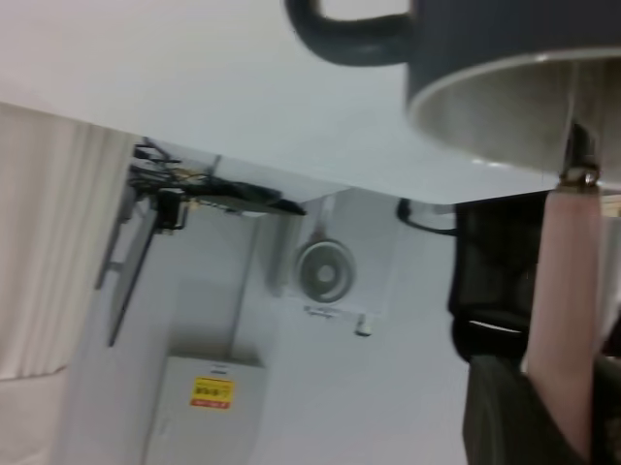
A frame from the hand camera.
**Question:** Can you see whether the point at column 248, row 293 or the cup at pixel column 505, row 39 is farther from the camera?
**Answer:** point at column 248, row 293

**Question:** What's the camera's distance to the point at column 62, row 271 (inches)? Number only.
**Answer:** 28.8

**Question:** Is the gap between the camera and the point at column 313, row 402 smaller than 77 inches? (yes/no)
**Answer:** No

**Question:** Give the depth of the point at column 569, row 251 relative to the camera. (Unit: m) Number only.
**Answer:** 0.111

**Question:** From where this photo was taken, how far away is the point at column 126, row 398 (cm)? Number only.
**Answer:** 271.3

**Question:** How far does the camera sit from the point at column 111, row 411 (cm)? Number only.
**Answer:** 270.1

